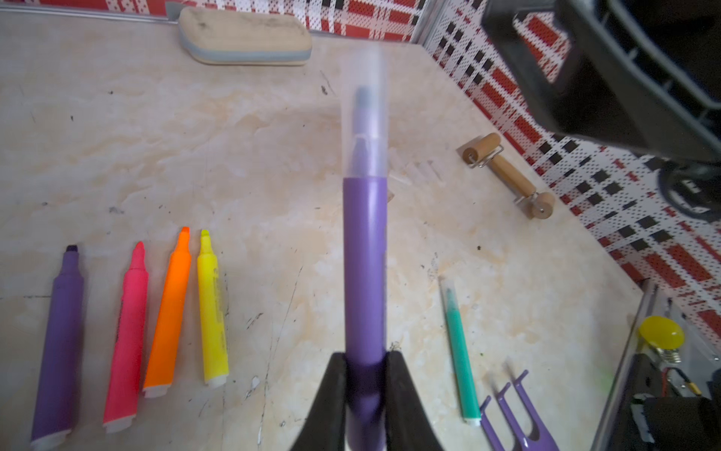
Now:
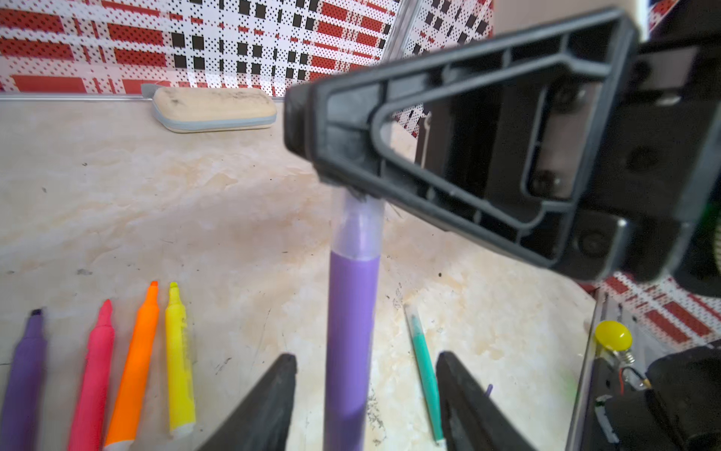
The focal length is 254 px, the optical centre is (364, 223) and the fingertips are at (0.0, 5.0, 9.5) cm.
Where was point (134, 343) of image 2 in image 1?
[168, 289]
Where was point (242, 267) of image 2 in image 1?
[273, 220]
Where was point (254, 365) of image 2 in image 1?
[285, 323]
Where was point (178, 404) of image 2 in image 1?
[213, 355]
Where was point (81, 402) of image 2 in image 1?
[119, 344]
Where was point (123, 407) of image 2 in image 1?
[159, 352]
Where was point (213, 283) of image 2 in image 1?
[244, 234]
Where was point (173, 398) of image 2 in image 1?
[207, 348]
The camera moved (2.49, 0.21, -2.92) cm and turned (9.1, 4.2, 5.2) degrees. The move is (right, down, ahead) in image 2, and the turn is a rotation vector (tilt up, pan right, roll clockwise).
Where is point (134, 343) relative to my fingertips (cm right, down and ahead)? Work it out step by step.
Match in image 1: (168, 289)
Lens distortion: small, but non-square pixels can throw off triangulation
Depth by eye ≈ 20.6 cm
Right of the camera ≈ -18.7 cm
Down from the camera ≈ 9.2 cm
From the fingertips = (right, down, depth) - fingertips = (-18.7, 9.2, 20.6) - (0.0, 5.0, 9.5) = (-18.7, 4.2, 11.1) cm
Would the fingertips close on that exact spot? no
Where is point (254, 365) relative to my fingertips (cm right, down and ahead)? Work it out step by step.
Match in image 1: (285, 323)
Lens distortion: small, but non-square pixels can throw off triangulation
Depth by eye ≈ 23.3 cm
Right of the camera ≈ -10.1 cm
Down from the camera ≈ 12.3 cm
From the fingertips = (right, down, depth) - fingertips = (-10.1, 12.3, 23.3) - (0.0, 5.0, 9.5) = (-10.1, 7.3, 13.8) cm
Would the fingertips close on that exact spot? no
